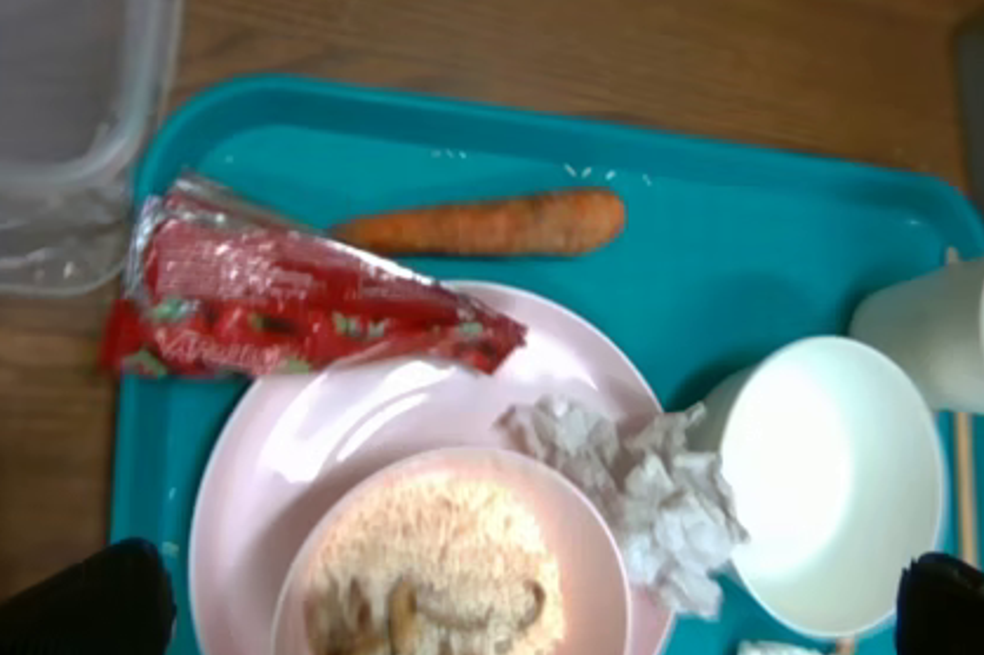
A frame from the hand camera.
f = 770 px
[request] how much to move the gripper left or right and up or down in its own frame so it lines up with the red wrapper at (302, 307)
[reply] 7.5 cm to the left, 3.5 cm down
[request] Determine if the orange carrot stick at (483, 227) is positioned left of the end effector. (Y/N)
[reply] Y
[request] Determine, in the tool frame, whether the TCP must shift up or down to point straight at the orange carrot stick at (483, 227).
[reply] down
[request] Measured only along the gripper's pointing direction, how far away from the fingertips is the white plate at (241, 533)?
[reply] around 13.0 cm
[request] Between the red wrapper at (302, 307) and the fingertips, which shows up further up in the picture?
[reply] the red wrapper at (302, 307)
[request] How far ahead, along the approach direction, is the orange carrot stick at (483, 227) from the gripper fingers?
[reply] around 20.3 cm
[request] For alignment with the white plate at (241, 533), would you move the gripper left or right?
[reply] left
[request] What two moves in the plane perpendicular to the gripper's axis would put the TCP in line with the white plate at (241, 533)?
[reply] 10.0 cm to the left, 11.1 cm down
